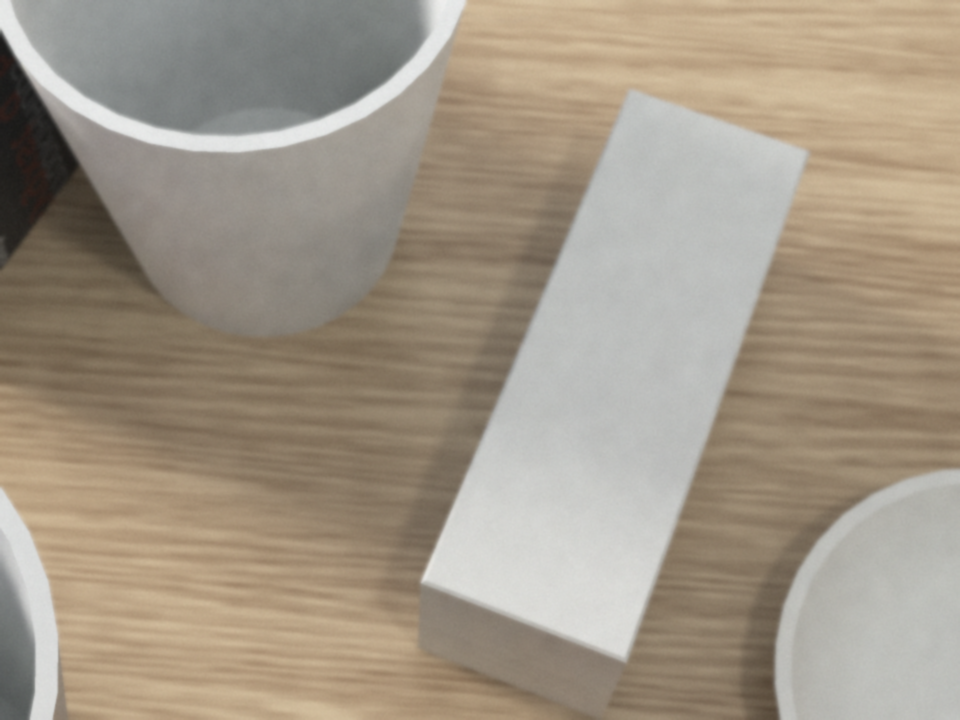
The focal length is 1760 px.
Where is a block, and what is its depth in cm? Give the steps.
Pixel: (609, 406)
Endpoints: (502, 680), (712, 118)
Apparent span = √((712 − 502)² + (680 − 118)²) = 600 px
Actual span ≈ 11.9 cm
Depth = focal length × actual span / apparent span = 1760 × 11.9 / 600 = 34.9 cm
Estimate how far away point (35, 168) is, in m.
0.370
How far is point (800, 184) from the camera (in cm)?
39.7
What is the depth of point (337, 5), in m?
0.361
